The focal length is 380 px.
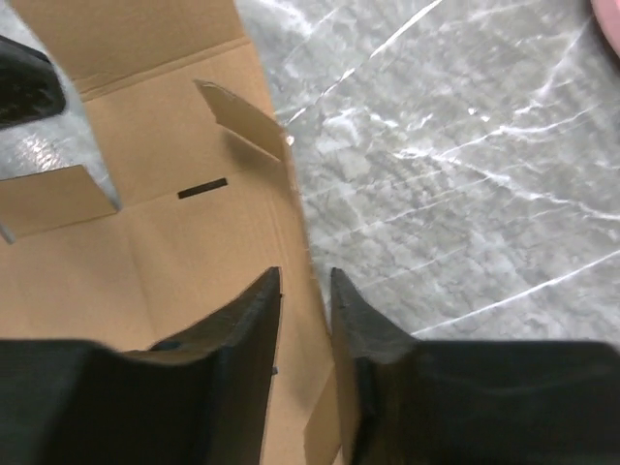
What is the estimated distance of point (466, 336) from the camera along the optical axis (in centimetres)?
24.3

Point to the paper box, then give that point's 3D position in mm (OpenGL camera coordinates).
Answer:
(175, 243), at (-81, -8, -218)

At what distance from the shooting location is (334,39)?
0.237 metres

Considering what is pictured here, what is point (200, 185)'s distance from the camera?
220mm

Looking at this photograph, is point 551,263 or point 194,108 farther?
point 551,263

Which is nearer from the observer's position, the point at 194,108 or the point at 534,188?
the point at 194,108

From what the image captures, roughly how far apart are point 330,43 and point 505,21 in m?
0.121

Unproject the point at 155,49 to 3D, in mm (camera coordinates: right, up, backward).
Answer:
(-90, 101, -211)

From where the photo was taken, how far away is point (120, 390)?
0.039m

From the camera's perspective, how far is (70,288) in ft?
0.691

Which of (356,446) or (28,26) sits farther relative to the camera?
(28,26)

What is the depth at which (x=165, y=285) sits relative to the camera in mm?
217

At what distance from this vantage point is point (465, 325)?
24.3cm

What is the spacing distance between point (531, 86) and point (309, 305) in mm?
208

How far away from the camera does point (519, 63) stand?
0.833 feet

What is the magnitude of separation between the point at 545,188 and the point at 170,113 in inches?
9.58

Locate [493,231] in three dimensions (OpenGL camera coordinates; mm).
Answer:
(115, 0, -248)

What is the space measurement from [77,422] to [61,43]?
230 millimetres
